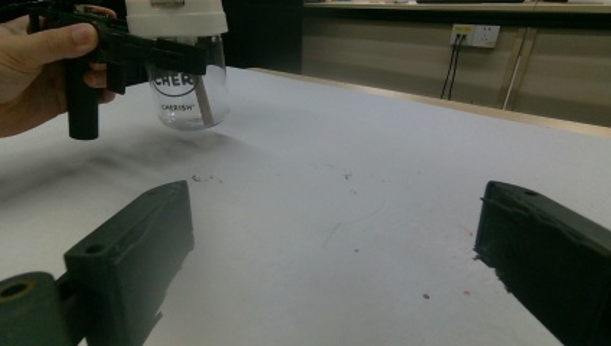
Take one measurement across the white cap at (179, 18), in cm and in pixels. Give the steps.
Actual span ≈ 7.8 cm
Endpoints: (127, 18), (225, 18)
Span in pixels = 225 - 127 = 98 px
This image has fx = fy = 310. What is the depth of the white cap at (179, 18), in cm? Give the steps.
Distance from the camera = focal length * actual span / span in pixels = 310 * 7.8 / 98 = 24.7 cm
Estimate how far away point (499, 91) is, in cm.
131.0
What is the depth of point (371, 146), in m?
0.315
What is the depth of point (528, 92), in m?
1.260
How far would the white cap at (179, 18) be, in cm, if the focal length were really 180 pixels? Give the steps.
Distance from the camera = focal length * actual span / span in pixels = 180 * 7.8 / 98 = 14.3 cm
